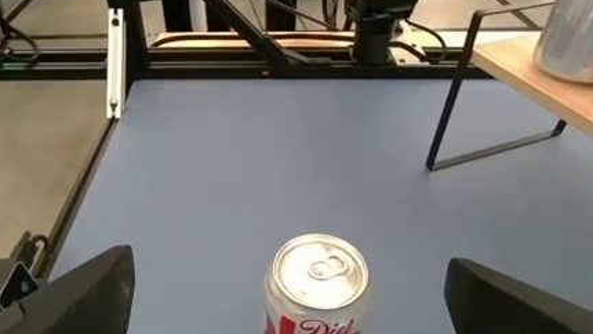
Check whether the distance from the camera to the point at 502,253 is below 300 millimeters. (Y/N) N.
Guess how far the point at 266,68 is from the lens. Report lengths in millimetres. 698 millimeters.
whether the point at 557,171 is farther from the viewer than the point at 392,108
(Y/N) N.
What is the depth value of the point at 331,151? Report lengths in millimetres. 560 millimeters.
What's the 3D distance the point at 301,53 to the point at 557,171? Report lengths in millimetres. 401 millimeters.
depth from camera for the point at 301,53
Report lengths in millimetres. 736 millimeters.
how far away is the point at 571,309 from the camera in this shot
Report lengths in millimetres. 81 millimeters.
